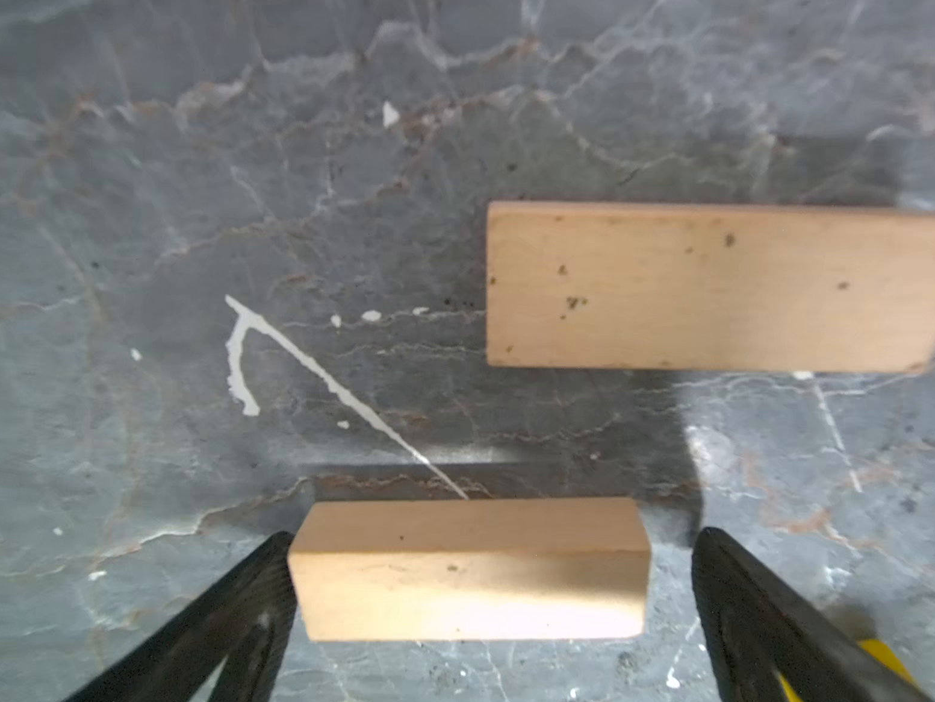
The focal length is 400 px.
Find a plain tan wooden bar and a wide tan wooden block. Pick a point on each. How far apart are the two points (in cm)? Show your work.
Plain tan wooden bar: at (616, 285), depth ≈ 6.5 cm
Wide tan wooden block: at (400, 569), depth ≈ 8.2 cm
Gap in the image plane ≈ 6.5 cm
Depth gap = 8.2 - 6.5 = 1.7 cm
Total distance = √(gap in the image plane² + depth gap²) = √(6.5² + 1.7²) = 6.7 cm
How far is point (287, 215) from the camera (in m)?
0.075
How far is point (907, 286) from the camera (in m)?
0.065
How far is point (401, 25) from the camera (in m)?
0.065
